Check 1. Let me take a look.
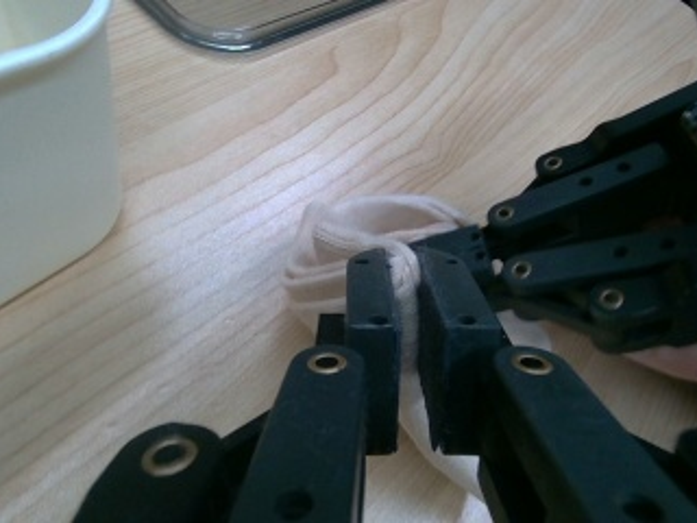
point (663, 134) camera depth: 13.6 cm
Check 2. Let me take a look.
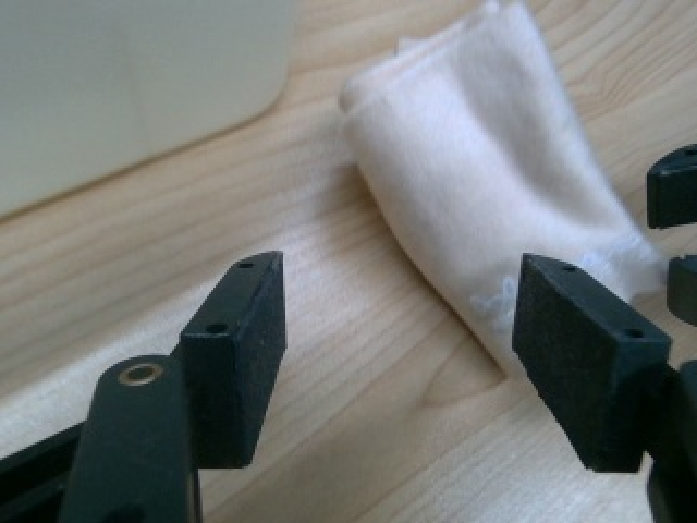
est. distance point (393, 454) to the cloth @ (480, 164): 7.3 cm
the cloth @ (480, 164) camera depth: 11.7 cm
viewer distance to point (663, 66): 21.1 cm
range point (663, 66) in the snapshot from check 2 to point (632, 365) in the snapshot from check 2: 20.7 cm
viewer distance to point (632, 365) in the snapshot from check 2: 6.4 cm
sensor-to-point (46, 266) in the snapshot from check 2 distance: 11.8 cm
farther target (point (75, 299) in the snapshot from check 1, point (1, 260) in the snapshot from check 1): point (75, 299) in the snapshot from check 1
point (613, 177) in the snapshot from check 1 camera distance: 13.2 cm
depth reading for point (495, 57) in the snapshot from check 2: 11.4 cm
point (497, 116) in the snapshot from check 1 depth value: 24.0 cm
